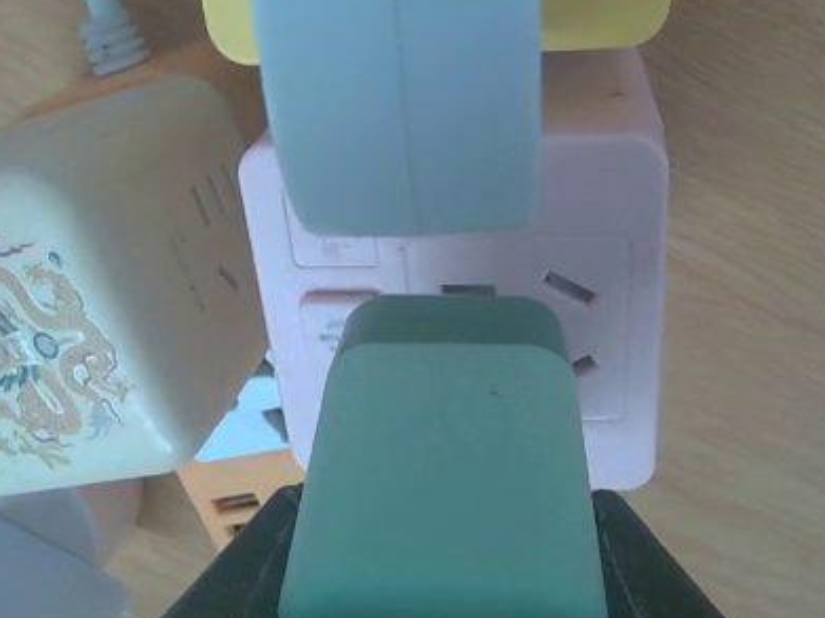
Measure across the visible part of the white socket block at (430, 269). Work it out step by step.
Real size ≈ 5.7 cm
Opposite edges: (258, 269), (663, 269)
Apparent size = 663 − 258 = 405 px
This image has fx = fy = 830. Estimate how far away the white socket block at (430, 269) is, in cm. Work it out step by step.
Distance = focal length × real size / apparent size = 830 × 5.7 / 405 = 11.7 cm
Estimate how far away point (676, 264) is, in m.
0.205
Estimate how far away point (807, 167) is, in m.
0.190
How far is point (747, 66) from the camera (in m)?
0.183
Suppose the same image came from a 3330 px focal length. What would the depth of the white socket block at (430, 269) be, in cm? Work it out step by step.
Distance = focal length × real size / apparent size = 3330 × 5.7 / 405 = 46.9 cm
